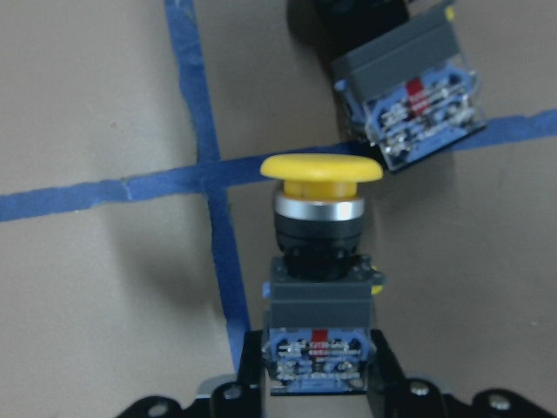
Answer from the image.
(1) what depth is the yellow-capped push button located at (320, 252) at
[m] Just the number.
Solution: 0.123
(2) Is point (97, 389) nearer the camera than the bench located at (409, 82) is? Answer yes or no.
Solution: no
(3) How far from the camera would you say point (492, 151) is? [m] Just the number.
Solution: 0.156
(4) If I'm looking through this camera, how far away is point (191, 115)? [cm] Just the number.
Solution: 14.9
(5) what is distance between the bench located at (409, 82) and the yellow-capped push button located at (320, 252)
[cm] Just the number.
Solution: 5.7
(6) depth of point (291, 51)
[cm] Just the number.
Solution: 14.6
